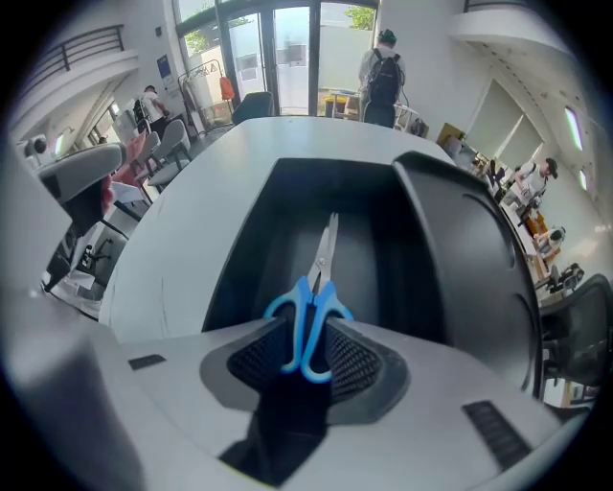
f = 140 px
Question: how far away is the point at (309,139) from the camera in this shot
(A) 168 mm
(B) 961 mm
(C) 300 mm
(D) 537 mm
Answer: C

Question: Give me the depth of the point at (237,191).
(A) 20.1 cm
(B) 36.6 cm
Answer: A

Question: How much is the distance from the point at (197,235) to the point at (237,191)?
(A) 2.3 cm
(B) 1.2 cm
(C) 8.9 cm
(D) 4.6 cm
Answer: C

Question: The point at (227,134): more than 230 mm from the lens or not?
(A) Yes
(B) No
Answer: A

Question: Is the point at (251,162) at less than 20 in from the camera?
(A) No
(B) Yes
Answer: B

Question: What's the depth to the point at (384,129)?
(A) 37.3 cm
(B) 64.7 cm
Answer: A

